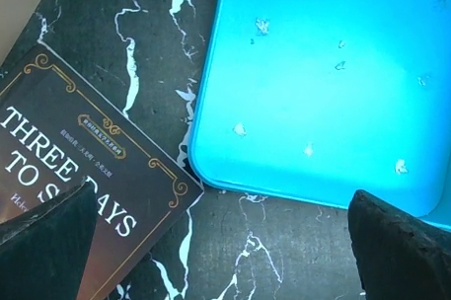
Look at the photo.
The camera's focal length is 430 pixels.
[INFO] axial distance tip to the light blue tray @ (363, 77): 14.3 cm.
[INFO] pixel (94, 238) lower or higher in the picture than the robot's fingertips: Lower.
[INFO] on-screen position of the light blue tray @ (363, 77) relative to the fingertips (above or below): Above.
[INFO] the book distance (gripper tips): 16.8 cm.
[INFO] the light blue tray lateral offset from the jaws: Right by 9.8 cm.
